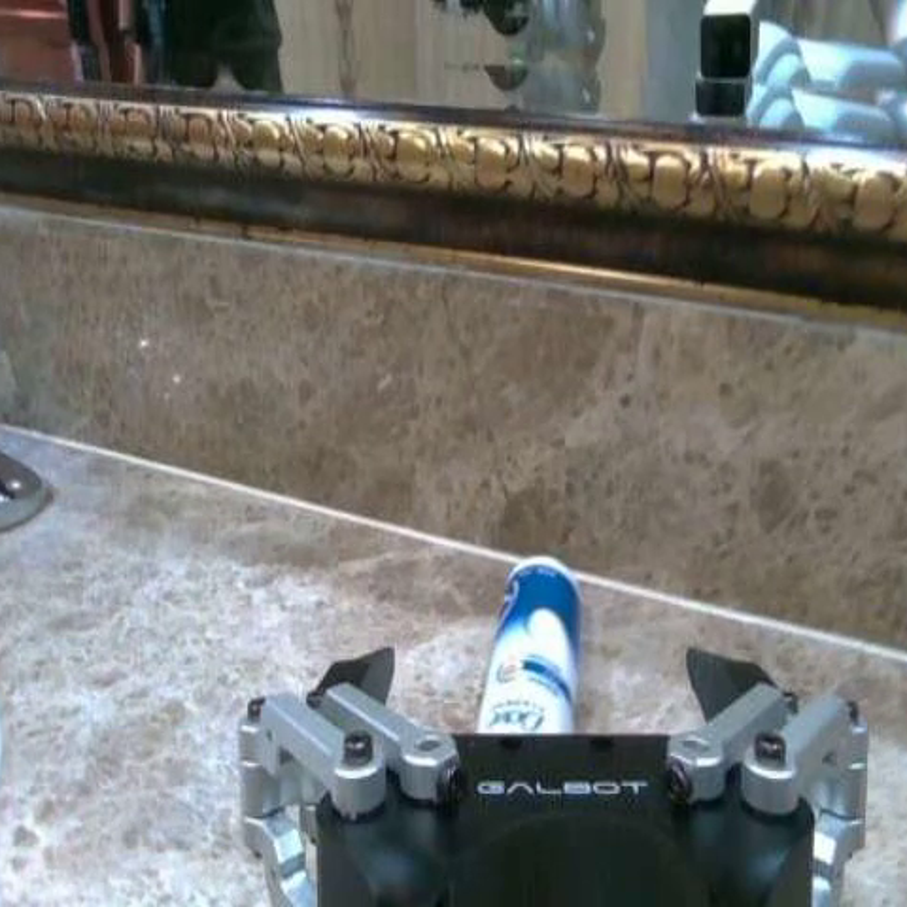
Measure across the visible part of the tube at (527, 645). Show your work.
Physical size ≈ 3.7 cm
Opposite edges: (493, 643), (578, 649)
Size in the image = √((578 − 493)² + (649 − 643)²) = 85 px
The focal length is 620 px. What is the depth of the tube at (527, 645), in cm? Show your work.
Depth = focal length × physical size ÷ size in the image = 620 × 3.7 ÷ 85 = 27.0 cm
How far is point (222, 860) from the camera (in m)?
0.23
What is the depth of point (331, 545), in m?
0.37
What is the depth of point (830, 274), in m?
0.26
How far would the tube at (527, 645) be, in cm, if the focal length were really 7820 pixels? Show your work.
Depth = focal length × physical size ÷ size in the image = 7820 × 3.7 ÷ 85 = 340.4 cm
